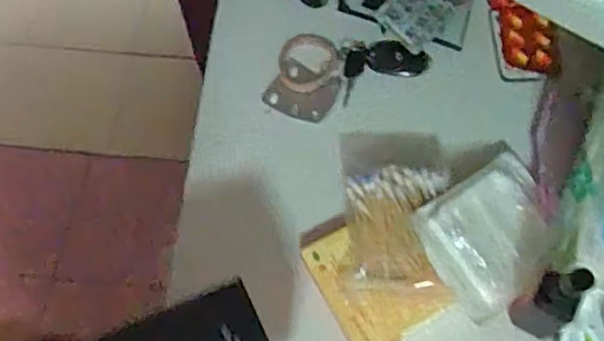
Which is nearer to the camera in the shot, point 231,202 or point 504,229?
point 504,229

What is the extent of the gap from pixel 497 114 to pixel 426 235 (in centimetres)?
17.0

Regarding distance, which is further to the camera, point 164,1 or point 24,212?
point 164,1

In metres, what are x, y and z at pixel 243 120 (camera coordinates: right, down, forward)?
(-0.057, -0.049, 0.616)

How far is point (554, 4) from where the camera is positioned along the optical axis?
242 mm

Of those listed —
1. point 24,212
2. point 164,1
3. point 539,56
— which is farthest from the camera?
point 164,1

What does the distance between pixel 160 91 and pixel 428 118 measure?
116.2 cm

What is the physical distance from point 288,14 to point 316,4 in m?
0.034

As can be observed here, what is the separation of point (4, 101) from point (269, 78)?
124.2 centimetres

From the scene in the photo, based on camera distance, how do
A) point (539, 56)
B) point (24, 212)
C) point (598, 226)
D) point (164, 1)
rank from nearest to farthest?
point (598, 226), point (539, 56), point (24, 212), point (164, 1)

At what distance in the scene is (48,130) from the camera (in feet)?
5.449

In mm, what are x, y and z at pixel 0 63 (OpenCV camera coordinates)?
(-758, -270, 1600)

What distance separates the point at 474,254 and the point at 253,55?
30.3 cm

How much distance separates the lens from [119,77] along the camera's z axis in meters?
1.624

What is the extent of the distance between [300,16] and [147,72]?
1.051 meters

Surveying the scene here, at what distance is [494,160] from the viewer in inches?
21.64

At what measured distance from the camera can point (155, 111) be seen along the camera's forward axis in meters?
1.663

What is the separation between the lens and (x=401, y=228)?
1.647ft

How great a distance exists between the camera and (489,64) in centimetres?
61.4

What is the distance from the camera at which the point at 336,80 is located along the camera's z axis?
61.5cm

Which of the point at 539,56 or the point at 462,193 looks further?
the point at 539,56

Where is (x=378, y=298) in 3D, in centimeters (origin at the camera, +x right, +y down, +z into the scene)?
(6.0, 10.1, 49.4)

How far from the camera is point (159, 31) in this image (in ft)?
5.302
